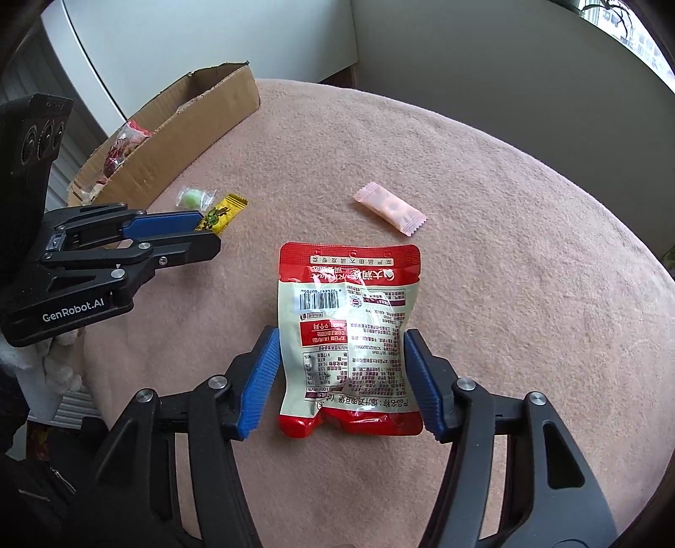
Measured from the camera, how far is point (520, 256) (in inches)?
5.55

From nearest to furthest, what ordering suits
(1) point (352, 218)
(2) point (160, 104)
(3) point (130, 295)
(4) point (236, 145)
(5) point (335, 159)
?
(3) point (130, 295) < (1) point (352, 218) < (5) point (335, 159) < (4) point (236, 145) < (2) point (160, 104)

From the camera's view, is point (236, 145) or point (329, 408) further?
point (236, 145)

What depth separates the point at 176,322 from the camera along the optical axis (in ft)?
0.493

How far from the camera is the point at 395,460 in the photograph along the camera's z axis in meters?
0.101

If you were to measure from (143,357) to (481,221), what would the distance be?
0.258 metres

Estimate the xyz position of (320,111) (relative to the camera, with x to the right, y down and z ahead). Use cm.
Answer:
(-1.9, -16.1, 23.7)

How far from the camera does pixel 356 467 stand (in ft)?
0.332

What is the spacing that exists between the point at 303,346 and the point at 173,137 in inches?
9.28

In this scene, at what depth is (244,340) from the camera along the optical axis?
5.52 inches

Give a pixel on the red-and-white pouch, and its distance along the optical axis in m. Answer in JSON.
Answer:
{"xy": [350, 332], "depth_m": 0.117}

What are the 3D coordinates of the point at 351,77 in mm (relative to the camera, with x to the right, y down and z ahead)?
(38, -586, 654)

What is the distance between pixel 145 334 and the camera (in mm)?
149

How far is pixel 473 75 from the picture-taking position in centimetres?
43.7

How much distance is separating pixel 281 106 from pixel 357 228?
20.4cm

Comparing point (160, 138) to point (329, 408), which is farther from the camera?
point (160, 138)

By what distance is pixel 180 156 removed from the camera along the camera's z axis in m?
0.219

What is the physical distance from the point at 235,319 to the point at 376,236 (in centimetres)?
10.1
